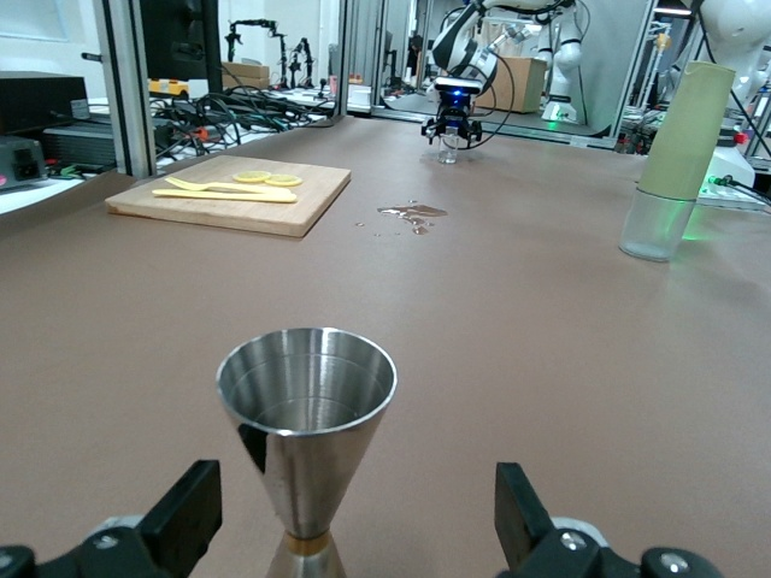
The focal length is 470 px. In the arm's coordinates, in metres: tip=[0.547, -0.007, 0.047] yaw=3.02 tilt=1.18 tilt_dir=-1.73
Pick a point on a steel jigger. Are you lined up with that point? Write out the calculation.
Steel jigger: at (307, 422)
Going straight down, the gripper lands at: (360, 470)
Error right in the image ≈ -0.017 m
Error up in the image ≈ -0.006 m (as if seen from straight overhead; perspective puts the point's pixel above the landing spot)
Image right, in the arm's axes = (cos(yaw), sin(yaw)) = (cos(3.02), sin(3.02)) = (-0.993, 0.121)
Image up, in the arm's axes = (-sin(yaw), cos(yaw)) = (-0.121, -0.993)
Move = error right × image right + error up × image up = -0.017 × (-0.993, 0.121) + (-0.006) × (-0.121, -0.993) = (0.018, 0.004) m
Target = tip + move = (0.547, -0.007) + (0.018, 0.004) = (0.565, -0.003) m
Length of the move = √(0.018² + 0.004²) = 0.018 m
Lined up (within 0.02 m)? 0.018 < 0.02, so yes
